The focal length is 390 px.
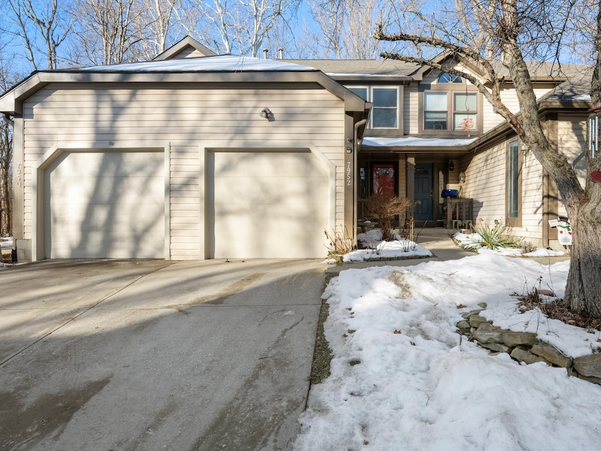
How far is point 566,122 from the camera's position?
322 inches

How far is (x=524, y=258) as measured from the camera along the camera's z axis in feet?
23.8

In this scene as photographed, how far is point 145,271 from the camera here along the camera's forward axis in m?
6.46

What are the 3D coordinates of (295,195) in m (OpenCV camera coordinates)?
(-0.10, -0.60, 7.72)

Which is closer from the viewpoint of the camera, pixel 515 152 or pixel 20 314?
pixel 20 314

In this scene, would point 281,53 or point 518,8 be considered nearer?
point 518,8

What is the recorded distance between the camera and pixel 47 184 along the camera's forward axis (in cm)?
763

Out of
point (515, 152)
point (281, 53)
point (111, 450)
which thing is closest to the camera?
point (111, 450)

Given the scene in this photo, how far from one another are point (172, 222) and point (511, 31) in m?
6.18

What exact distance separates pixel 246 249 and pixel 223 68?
3.64 m

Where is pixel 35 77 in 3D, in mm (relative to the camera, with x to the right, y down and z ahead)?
(-5111, -2856, 7345)

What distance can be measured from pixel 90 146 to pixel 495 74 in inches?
278

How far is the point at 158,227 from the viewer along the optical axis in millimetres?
7700

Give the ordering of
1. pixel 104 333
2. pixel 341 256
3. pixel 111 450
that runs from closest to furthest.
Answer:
1. pixel 111 450
2. pixel 104 333
3. pixel 341 256

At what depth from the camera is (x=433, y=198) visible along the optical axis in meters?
14.1

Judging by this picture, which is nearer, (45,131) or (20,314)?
(20,314)

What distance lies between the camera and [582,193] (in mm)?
3639

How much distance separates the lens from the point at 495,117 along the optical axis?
1380 cm

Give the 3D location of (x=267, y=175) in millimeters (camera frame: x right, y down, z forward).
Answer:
(-666, -989, 7710)

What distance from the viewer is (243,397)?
9.23ft

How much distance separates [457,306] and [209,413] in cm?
274

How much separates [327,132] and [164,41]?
1488 cm

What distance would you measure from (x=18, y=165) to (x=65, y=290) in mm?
3614
